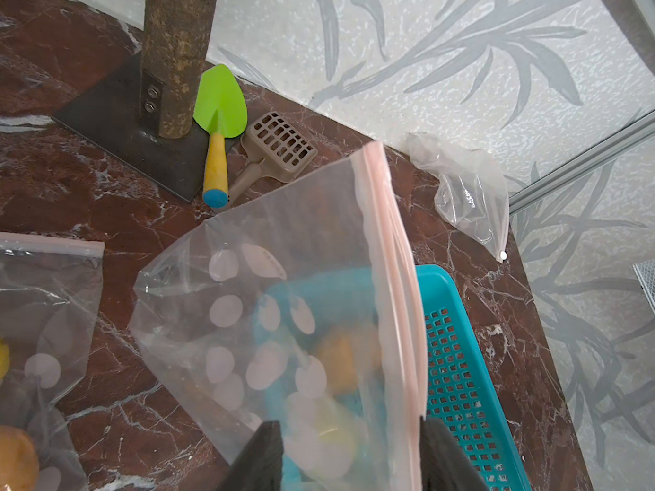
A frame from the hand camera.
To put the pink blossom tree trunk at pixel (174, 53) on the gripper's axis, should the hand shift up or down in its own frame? up
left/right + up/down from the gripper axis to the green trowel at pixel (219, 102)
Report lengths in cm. 17 cm to the left, 7 cm up
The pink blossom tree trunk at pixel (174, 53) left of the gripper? yes
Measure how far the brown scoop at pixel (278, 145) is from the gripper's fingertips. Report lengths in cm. approximately 41 cm
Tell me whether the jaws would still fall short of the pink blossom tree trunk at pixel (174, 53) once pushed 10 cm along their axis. yes
